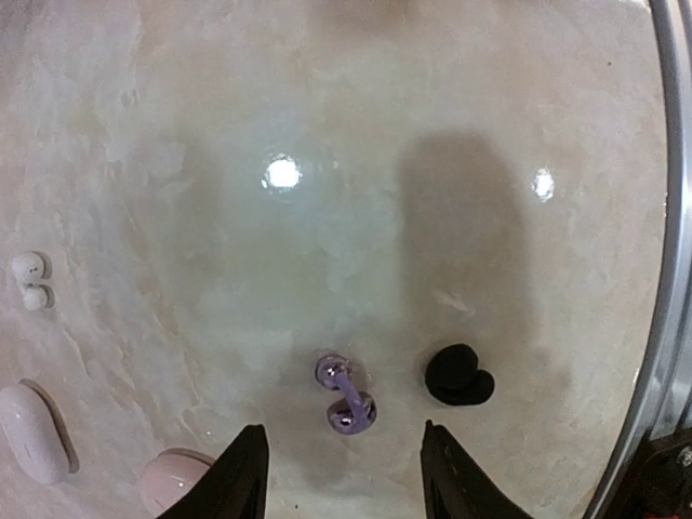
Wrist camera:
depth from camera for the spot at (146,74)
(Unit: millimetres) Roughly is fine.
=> 115
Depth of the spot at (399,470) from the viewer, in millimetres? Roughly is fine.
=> 140
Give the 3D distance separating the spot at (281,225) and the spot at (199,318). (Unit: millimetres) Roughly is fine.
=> 49
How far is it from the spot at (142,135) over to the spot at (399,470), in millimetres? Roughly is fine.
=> 172
